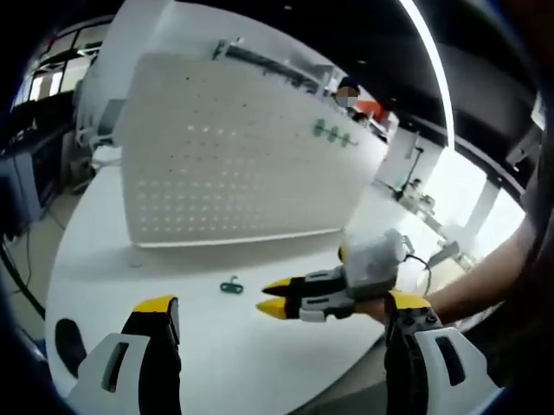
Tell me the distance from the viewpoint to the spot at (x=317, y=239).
58.9 cm
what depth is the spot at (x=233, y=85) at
23.7 cm
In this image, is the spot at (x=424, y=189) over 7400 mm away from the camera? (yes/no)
No
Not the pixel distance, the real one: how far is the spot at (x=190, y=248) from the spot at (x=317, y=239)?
39.0 cm
